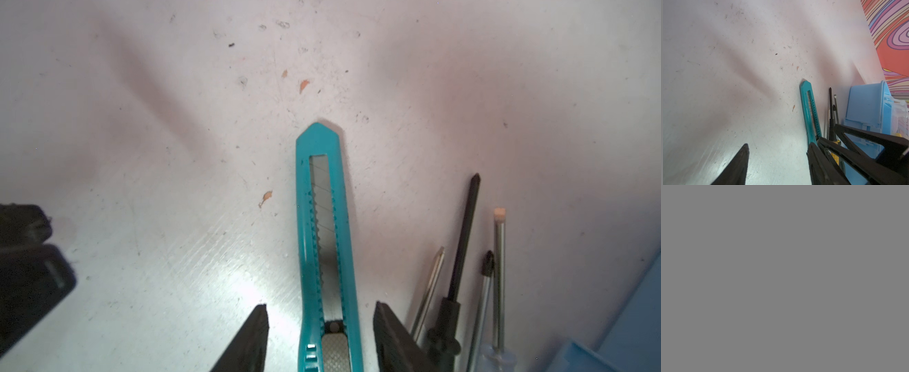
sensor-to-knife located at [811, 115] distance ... 19.3 centimetres
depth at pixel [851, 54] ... 33.7 centimetres
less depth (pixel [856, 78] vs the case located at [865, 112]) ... The case located at [865, 112]
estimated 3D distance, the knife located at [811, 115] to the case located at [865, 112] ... 16.8 centimetres
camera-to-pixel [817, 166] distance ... 7.6 centimetres
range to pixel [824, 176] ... 6.6 centimetres
